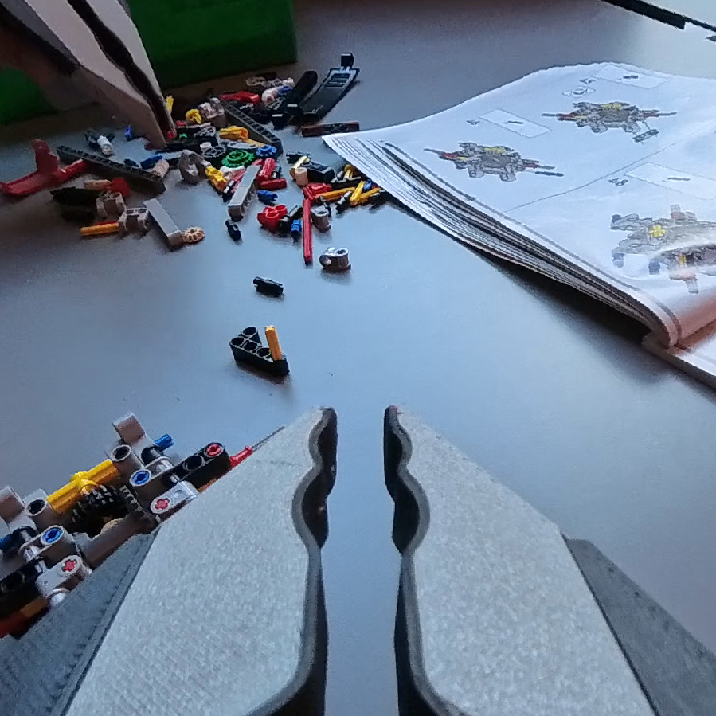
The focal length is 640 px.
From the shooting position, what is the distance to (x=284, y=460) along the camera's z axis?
0.367 feet

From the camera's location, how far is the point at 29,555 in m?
0.192

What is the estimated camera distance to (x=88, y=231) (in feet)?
1.319

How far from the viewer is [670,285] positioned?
0.881 feet

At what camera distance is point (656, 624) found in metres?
0.076

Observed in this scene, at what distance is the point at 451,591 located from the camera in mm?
81

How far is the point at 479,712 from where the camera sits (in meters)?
0.064

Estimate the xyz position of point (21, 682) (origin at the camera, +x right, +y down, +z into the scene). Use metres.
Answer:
(-0.038, 0.037, 0.067)

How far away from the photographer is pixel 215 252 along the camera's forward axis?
372 millimetres

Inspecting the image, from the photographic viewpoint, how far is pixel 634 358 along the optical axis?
0.858 ft
